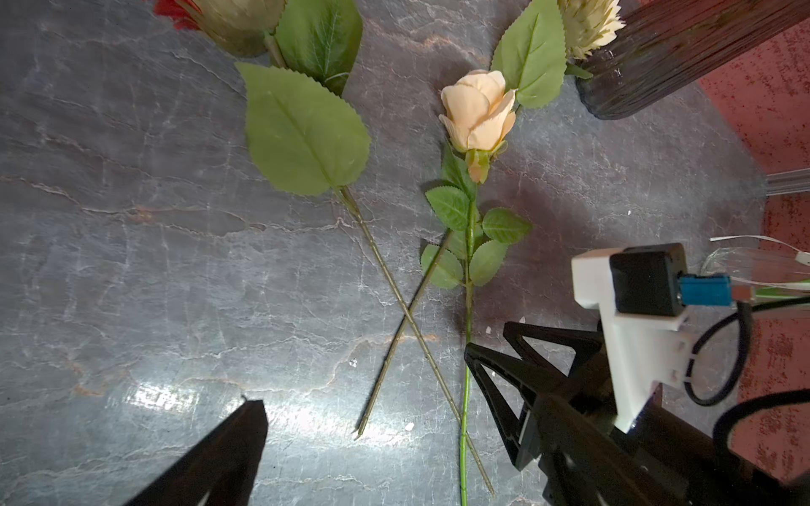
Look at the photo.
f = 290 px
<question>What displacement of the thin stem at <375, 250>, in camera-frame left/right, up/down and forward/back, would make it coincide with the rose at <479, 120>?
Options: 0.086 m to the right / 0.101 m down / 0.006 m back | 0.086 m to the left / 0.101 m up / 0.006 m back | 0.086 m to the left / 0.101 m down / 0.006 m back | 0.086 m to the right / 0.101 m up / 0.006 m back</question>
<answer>0.086 m to the right / 0.101 m up / 0.006 m back</answer>
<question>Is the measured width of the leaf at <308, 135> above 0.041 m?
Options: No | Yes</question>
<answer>Yes</answer>
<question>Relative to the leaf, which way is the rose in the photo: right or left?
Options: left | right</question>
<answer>right</answer>
